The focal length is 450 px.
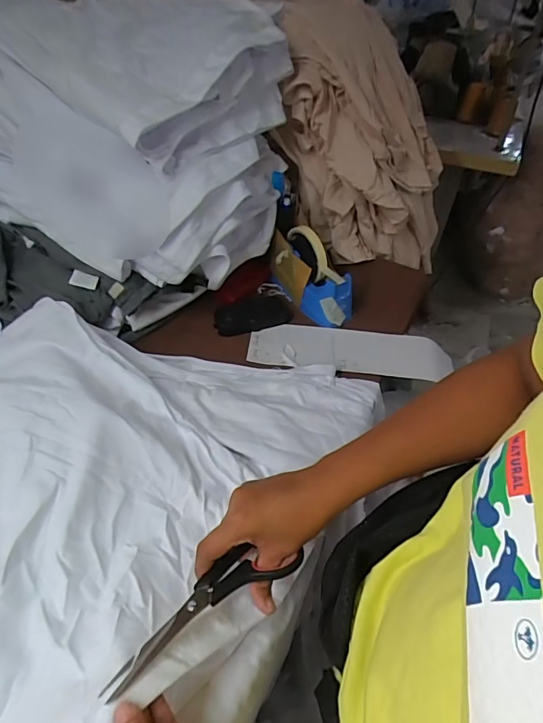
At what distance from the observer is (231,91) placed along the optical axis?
20.82 inches

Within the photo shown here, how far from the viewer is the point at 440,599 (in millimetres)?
275

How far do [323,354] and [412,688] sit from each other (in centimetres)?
42.6

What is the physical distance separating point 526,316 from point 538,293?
163.3 cm

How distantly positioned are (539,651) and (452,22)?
1653 mm

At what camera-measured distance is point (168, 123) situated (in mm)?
494

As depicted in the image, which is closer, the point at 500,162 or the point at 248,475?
the point at 248,475

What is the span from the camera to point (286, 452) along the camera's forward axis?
0.509 metres

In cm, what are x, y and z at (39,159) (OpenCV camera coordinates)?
(-29.5, -25.6, 57.1)

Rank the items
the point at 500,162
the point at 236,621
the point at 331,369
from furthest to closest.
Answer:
the point at 500,162 > the point at 331,369 > the point at 236,621

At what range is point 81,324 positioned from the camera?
54.2 cm

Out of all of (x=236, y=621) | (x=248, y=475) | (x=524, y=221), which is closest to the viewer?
(x=236, y=621)

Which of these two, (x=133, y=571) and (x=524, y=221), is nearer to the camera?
(x=133, y=571)

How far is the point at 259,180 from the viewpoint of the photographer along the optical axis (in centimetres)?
61.2

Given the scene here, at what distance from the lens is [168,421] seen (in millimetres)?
510

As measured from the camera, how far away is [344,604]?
1.122 feet

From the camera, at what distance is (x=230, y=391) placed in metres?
0.558

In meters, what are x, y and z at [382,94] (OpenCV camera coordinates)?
(0.165, -0.399, 0.672)

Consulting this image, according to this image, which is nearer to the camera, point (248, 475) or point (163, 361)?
point (248, 475)

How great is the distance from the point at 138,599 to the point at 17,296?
0.430 metres

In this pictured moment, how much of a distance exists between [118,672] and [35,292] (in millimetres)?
465

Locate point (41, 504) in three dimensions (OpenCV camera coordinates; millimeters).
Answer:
(-218, 136, 426)

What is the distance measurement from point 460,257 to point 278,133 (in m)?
1.365
